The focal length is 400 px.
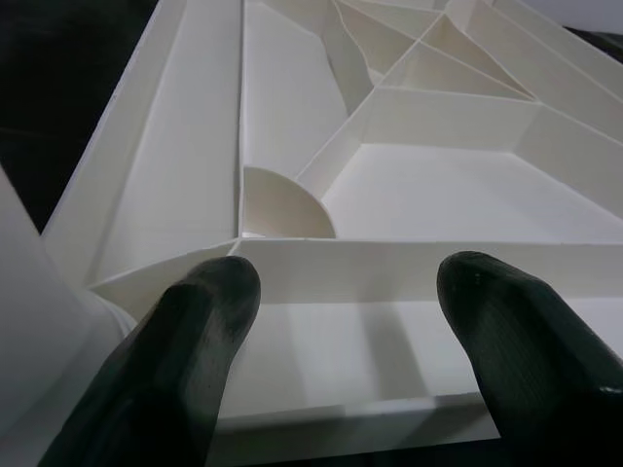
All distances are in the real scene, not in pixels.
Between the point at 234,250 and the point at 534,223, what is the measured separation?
15.5 cm

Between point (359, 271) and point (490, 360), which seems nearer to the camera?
point (490, 360)

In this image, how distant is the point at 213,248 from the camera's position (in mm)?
110

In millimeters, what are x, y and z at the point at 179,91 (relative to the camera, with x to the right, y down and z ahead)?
(-68, -71, 201)

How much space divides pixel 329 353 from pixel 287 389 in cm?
1.8

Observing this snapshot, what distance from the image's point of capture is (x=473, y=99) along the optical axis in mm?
214

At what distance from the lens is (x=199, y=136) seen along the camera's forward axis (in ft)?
0.593

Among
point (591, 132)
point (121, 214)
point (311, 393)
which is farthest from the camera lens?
point (591, 132)

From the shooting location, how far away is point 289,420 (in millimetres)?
81

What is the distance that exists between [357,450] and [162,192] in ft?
0.372

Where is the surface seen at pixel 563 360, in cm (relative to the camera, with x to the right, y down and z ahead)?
(3.8, 1.9, 6.0)

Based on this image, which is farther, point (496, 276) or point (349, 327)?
point (349, 327)

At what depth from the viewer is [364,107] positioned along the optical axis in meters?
0.195

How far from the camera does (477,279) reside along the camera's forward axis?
0.276 feet

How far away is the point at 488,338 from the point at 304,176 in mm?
92

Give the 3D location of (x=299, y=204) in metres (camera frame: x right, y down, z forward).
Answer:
(-0.006, -0.010, 0.144)

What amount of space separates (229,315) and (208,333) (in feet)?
0.037

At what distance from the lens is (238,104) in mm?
207

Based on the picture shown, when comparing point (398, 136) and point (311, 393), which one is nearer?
point (311, 393)

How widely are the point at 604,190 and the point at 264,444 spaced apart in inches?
8.40

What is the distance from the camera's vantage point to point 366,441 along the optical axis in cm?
9.1

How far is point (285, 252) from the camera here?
116mm

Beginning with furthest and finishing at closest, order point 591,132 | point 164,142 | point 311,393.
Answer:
point 591,132, point 164,142, point 311,393
